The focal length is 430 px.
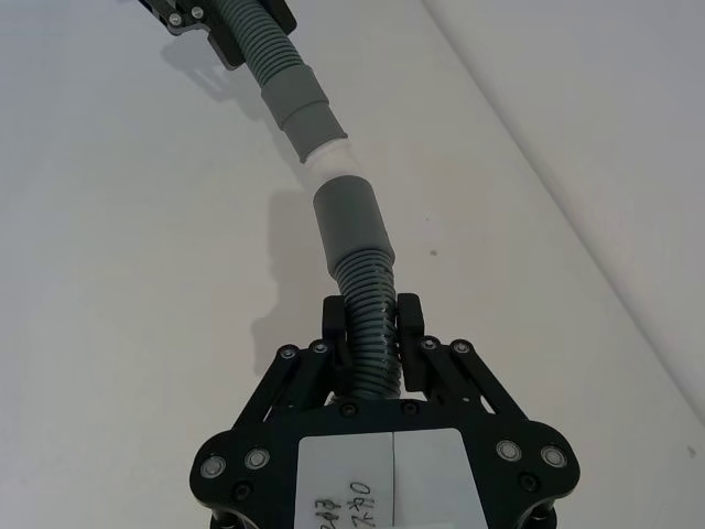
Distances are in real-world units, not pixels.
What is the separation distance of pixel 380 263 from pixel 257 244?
13.5 centimetres

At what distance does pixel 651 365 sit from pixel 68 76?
46.9 centimetres

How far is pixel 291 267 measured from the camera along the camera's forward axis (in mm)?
278

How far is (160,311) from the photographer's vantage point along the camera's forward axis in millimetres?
245

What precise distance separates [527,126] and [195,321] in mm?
323

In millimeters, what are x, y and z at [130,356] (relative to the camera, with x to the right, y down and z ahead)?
(-120, 50, 231)

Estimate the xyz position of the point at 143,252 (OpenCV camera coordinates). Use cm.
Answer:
(-12.6, -0.7, 25.7)

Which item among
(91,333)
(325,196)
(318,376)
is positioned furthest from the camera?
(91,333)

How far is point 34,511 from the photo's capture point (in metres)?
0.201

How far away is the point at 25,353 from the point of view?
0.735 feet

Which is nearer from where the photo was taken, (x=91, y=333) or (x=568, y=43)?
(x=91, y=333)

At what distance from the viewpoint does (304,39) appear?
35.2cm

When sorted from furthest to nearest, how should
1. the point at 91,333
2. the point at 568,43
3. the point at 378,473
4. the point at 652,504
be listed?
the point at 568,43
the point at 652,504
the point at 91,333
the point at 378,473

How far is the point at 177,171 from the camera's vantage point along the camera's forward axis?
0.283 metres

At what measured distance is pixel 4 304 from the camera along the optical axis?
9.05 inches

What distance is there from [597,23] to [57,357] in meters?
0.440

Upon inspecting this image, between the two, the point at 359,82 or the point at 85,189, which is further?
the point at 359,82

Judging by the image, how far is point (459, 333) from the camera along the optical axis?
29.2 cm

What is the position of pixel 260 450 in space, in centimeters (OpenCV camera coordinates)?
(-2.2, 4.4, 10.2)

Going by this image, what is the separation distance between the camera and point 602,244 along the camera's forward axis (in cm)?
36.0

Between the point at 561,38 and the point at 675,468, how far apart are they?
1.137ft

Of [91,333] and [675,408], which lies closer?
[91,333]

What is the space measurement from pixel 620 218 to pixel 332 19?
0.978 feet
